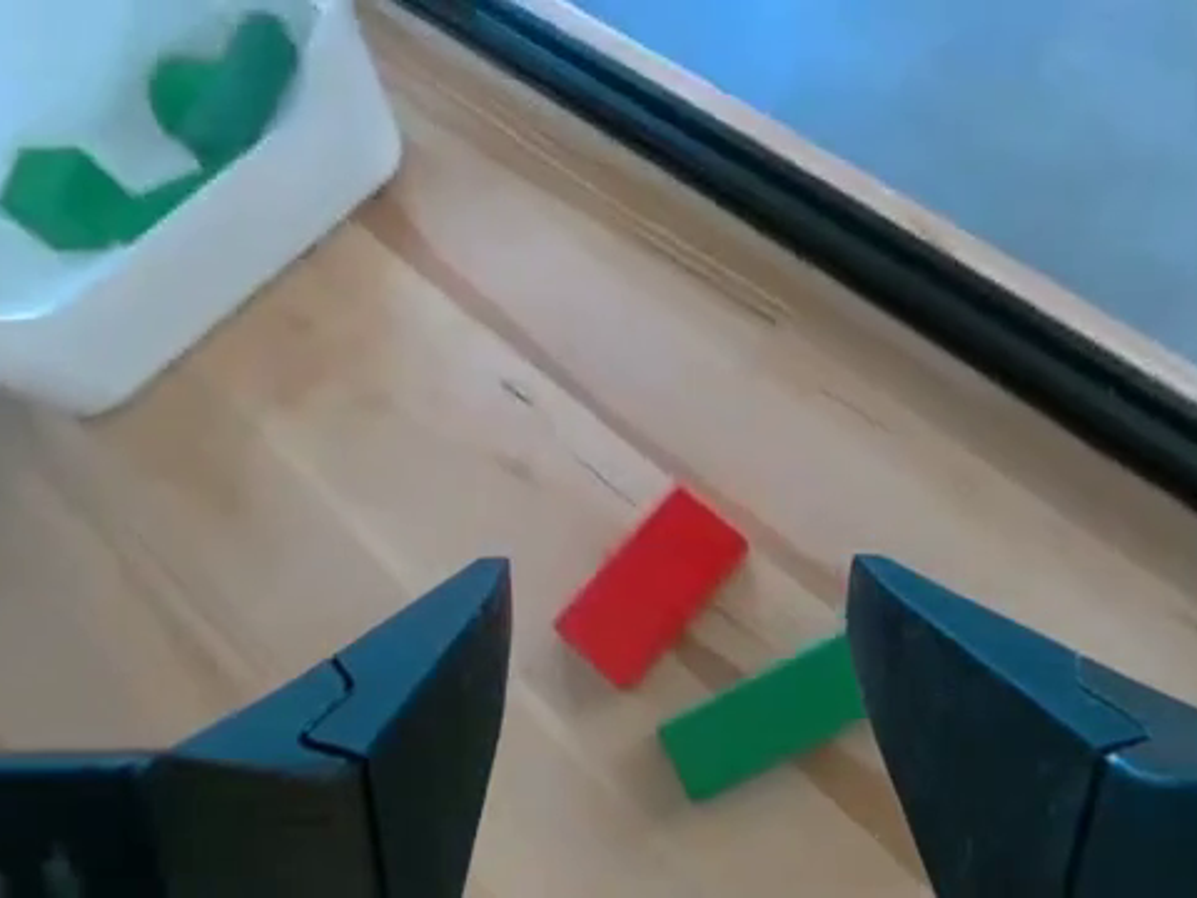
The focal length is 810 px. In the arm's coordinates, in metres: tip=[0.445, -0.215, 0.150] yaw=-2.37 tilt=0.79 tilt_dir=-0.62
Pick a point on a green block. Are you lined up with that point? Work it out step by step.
Green block: pixel (786, 709)
Going straight down, the gripper lands at: (734, 706)
Error right in the image ≈ 0.015 m
Error up in the image ≈ -0.001 m
Image right, in the arm's axes = (cos(yaw), sin(yaw)) = (cos(-2.37), sin(-2.37)) = (-0.717, -0.697)
Image up, in the arm's axes = (-sin(yaw), cos(yaw)) = (0.697, -0.717)
Move = error right × image right + error up × image up = 0.015 × (-0.717, -0.697) + (-0.001) × (0.697, -0.717) = (-0.011, -0.010) m
Target = tip + move = (0.445, -0.215) + (-0.011, -0.010) = (0.434, -0.225) m
Distance to move = √((-0.011)² + (-0.010)²) = 0.015 m
Lined up (within 0.02 m)? 0.015 < 0.02, so yes
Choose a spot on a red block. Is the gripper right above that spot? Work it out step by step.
Red block: pixel (642, 597)
Going straight down, the gripper lands at: (734, 706)
Error right in the image ≈ -0.027 m
Error up in the image ≈ 0.033 m
Image right, in the arm's axes = (cos(yaw), sin(yaw)) = (cos(-2.37), sin(-2.37)) = (-0.717, -0.697)
Image up, in the arm's axes = (-sin(yaw), cos(yaw)) = (0.697, -0.717)
Move = error right × image right + error up × image up = -0.027 × (-0.717, -0.697) + 0.033 × (0.697, -0.717) = (0.042, -0.005) m
Target = tip + move = (0.445, -0.215) + (0.042, -0.005) = (0.487, -0.220) m
Distance to move = √(0.042² + (-0.005)²) = 0.042 m
Lined up (within 0.02 m)? 0.042 ≥ 0.02, so no
